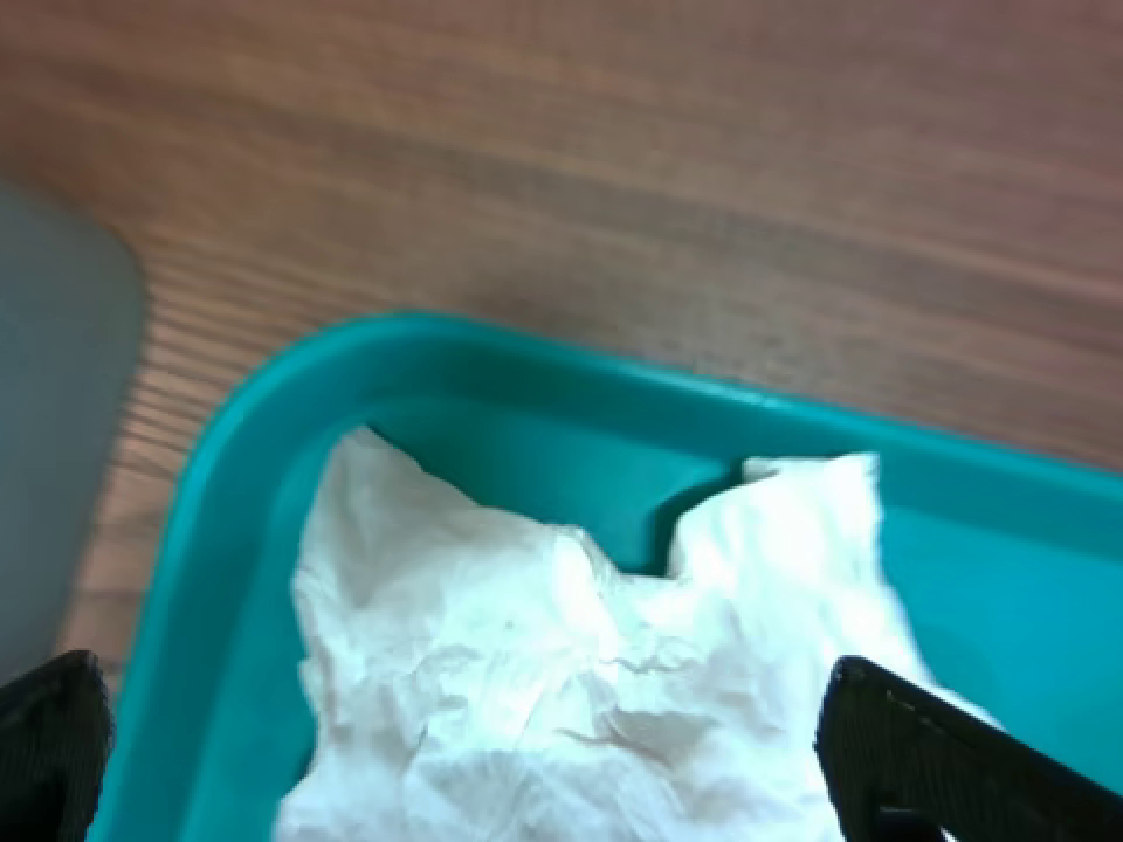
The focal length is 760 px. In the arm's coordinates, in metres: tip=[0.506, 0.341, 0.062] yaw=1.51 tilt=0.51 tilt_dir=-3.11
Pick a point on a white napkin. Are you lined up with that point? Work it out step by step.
White napkin: at (557, 700)
Where the gripper would land: (474, 622)
Error right in the image ≈ 0.016 m
Error up in the image ≈ -0.013 m
Image right, in the arm's axes = (cos(yaw), sin(yaw)) = (cos(1.51), sin(1.51)) = (0.061, 0.998)
Image up, in the arm's axes = (-sin(yaw), cos(yaw)) = (-0.998, 0.061)
Move = error right * image right + error up * image up = 0.016 * (0.061, 0.998) + (-0.013) * (-0.998, 0.061) = (0.014, 0.015) m
New position = tip + move = (0.506, 0.341) + (0.014, 0.015) = (0.520, 0.356) m
Distance to move = sqrt(0.014^2 + 0.015^2) = 0.021 m
Lined up (within 0.02 m)? 0.021 >= 0.02, so no
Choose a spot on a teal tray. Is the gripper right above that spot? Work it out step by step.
Teal tray: at (1046, 553)
Where the gripper would land: (474, 622)
Error right in the image ≈ 0.116 m
Error up in the image ≈ 0.013 m
Image right, in the arm's axes = (cos(yaw), sin(yaw)) = (cos(1.51), sin(1.51)) = (0.061, 0.998)
Image up, in the arm's axes = (-sin(yaw), cos(yaw)) = (-0.998, 0.061)
Move = error right * image right + error up * image up = 0.116 * (0.061, 0.998) + 0.013 * (-0.998, 0.061) = (-0.006, 0.117) m
New position = tip + move = (0.506, 0.341) + (-0.006, 0.117) = (0.500, 0.458) m
Distance to move = sqrt((-0.006)^2 + 0.117^2) = 0.117 m
Lined up (within 0.02 m)? 0.117 >= 0.02, so no
